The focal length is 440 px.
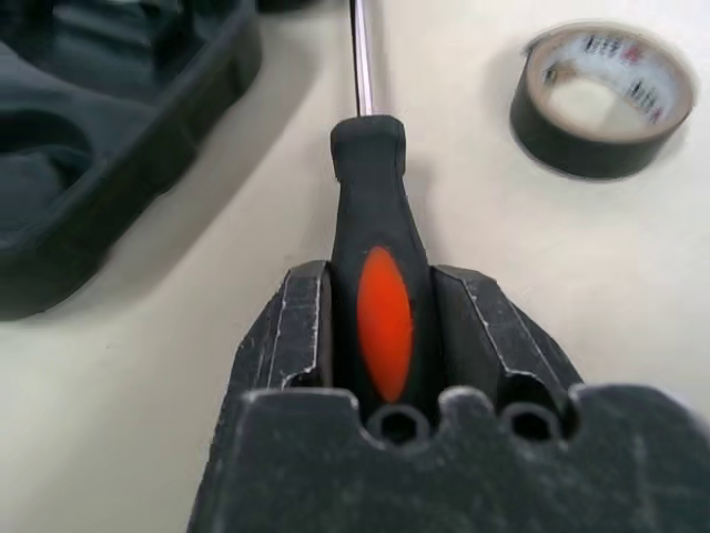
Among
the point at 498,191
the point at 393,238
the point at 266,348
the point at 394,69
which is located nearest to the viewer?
the point at 266,348

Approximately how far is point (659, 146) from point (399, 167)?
7.8cm

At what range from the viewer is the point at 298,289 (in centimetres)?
8.6

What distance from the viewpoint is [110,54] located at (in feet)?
0.48

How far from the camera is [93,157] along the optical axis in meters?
0.11

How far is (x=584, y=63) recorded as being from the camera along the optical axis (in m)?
0.14

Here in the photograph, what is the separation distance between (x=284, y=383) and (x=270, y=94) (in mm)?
118

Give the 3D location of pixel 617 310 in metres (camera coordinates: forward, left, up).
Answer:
(0.111, -0.068, -0.012)

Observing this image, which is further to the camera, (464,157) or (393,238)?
(464,157)

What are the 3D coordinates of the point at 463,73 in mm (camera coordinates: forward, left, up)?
(152, -39, 66)

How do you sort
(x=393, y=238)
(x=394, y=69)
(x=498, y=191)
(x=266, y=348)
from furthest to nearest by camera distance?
1. (x=394, y=69)
2. (x=498, y=191)
3. (x=393, y=238)
4. (x=266, y=348)

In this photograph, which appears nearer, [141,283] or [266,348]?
[266,348]

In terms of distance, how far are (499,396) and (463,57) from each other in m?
0.13

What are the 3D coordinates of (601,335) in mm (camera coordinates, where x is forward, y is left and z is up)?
(107, -62, -18)

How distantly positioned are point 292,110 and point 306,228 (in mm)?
48

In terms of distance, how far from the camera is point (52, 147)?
4.73 inches

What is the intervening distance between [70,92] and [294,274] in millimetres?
88

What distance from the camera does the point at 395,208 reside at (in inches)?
4.20

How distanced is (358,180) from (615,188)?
7.8 cm

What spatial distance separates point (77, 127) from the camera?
0.12 metres

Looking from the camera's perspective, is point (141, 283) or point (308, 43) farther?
point (308, 43)

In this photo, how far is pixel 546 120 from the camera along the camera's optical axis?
4.97 inches

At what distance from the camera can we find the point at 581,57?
14.3 cm
